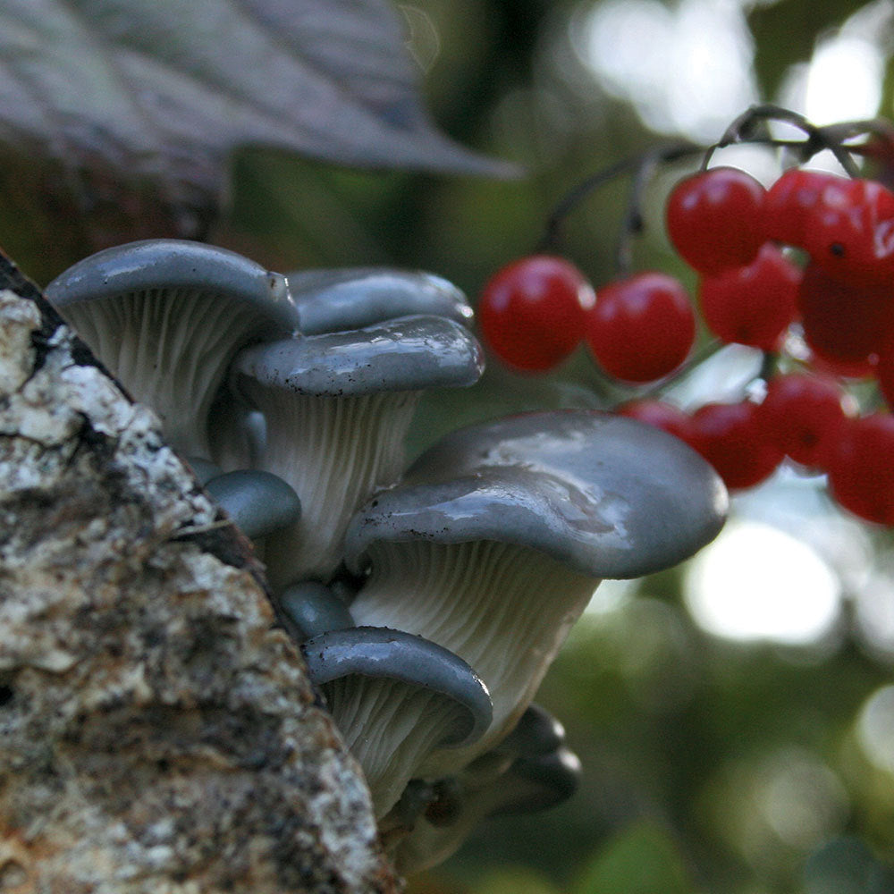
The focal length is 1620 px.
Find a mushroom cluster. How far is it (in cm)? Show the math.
Position in the image: (379, 529)
Edges: (159, 240), (577, 771)
Size in the image = √((577 − 159)² + (771 − 240)²) = 676 px
Physical size ≈ 5.4 cm
Distance from the camera = focal length × physical size / size in the image = 1620 × 5.4 / 676 = 12.9 cm
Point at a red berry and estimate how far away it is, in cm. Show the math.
Position in the image: (535, 311)
Edges: (502, 359), (569, 262)
Size in the image = √((569 − 502)² + (359 − 262)²) = 118 px
Physical size ≈ 1.2 cm
Distance from the camera = focal length × physical size / size in the image = 1620 × 1.2 / 118 = 16.5 cm
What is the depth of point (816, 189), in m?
0.142
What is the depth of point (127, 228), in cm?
14.9
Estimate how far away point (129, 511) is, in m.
0.104
